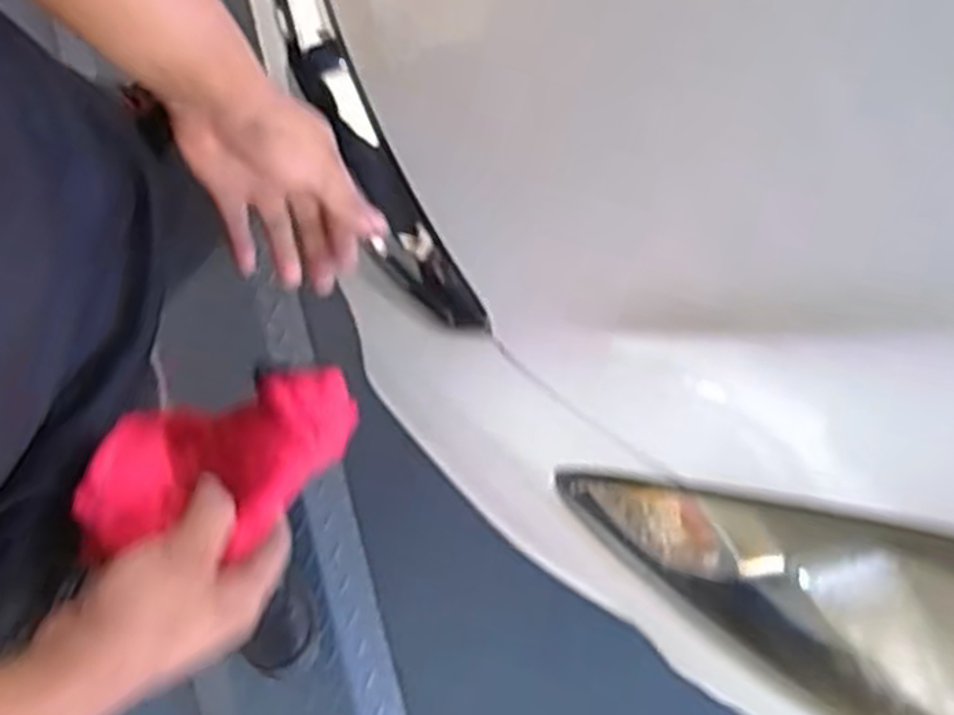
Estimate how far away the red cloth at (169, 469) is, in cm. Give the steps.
Edge pixels: (71, 514), (357, 424)
Physical span: about 16.4 cm
Span in pixels = sqrt((357 - 71)^2 + (514 - 424)^2) = 300 px
Focal length: about 960 px
Depth = focal length * physical span / span in pixels = 960 * 16.4 / 300 = 52.5 cm
